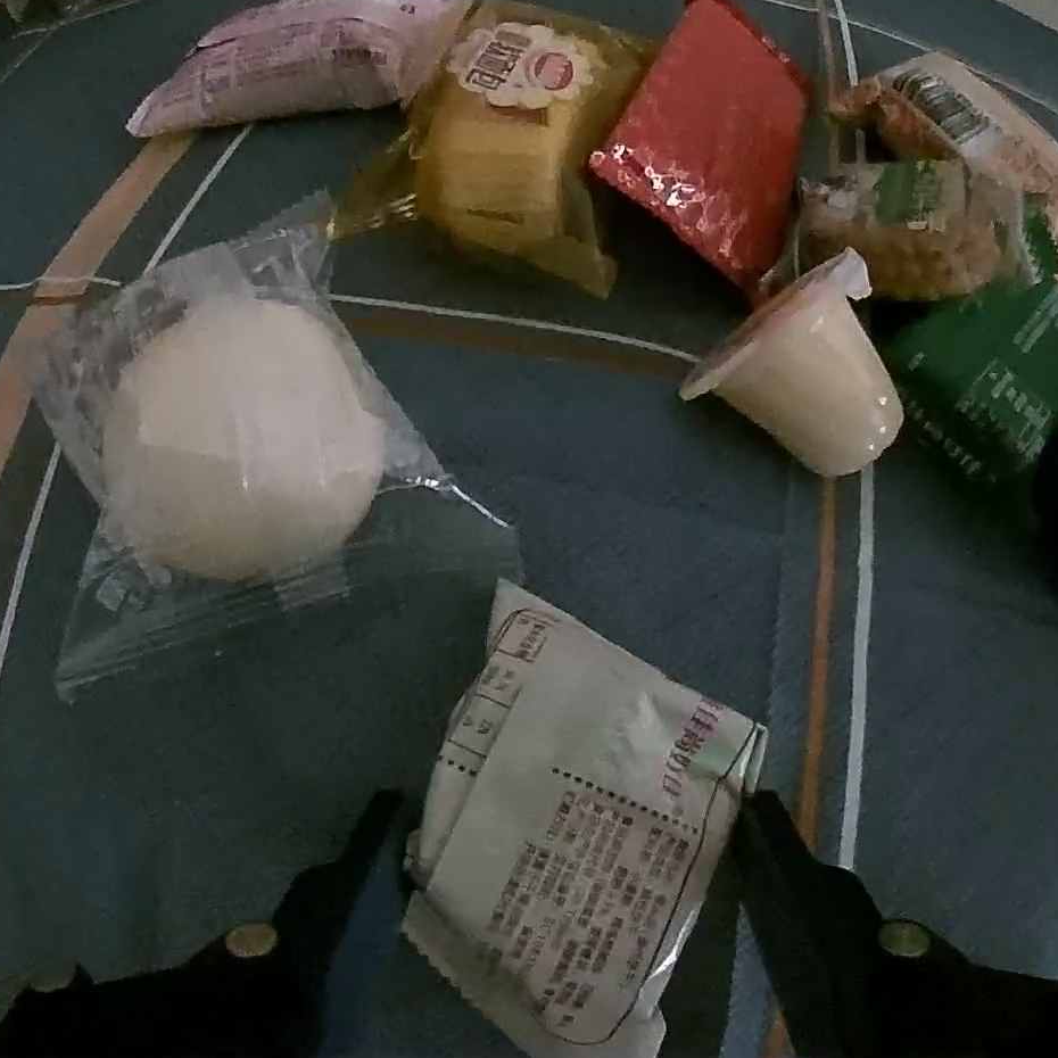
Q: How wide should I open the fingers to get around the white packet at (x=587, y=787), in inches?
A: 1.9 inches.
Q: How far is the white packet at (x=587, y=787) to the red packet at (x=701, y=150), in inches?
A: 6.0 inches.
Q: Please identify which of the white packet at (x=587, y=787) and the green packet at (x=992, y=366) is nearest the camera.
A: The white packet.
